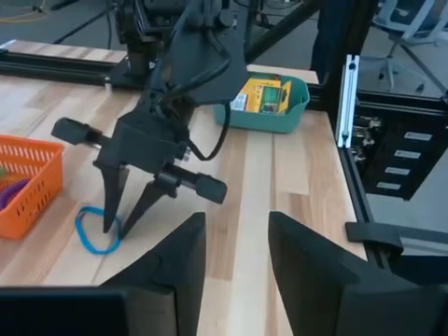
If I want the fingers aimed exactly at the yellow box at (262, 93), how do I shift them without going forward?
[A] left 7 centimeters, up 0 centimeters
[B] right 7 centimeters, up 0 centimeters
[B]
In this wrist-cam shot, is the teal tray at (285, 117) on the left or the right side of the fingers?
[A] left
[B] right
[B]
Need depth of the yellow box at (262, 93) from the camera.
[A] 14 centimeters
[B] 51 centimeters
[C] 26 centimeters
[D] 97 centimeters
[B]
Does the orange tray at (24, 200) lie on the left-hand or right-hand side of the gripper?
[A] left
[B] right
[A]
Along the gripper's pointing direction, how far is the fingertip plane from the teal tray at (285, 117)?
[A] 57 centimeters
[B] 38 centimeters
[B]
how much further does the gripper need to advance to be level with the orange tray at (24, 200)
[A] 10 centimeters
[B] 18 centimeters
[B]
